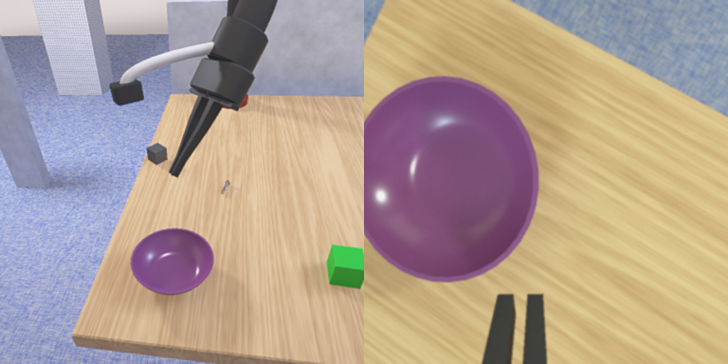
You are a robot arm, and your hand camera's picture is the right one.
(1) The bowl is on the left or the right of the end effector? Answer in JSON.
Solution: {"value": "left"}
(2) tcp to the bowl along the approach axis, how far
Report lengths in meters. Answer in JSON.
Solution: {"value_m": 0.121}
